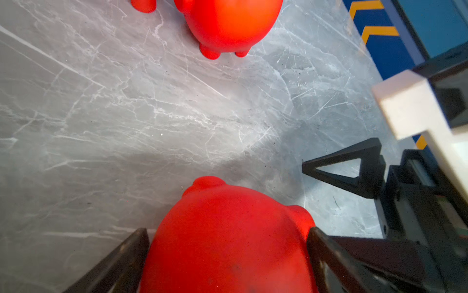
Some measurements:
The gripped red piggy bank at (228, 243): nearer than 6 centimeters to the end effector's fingertips? True or false?
True
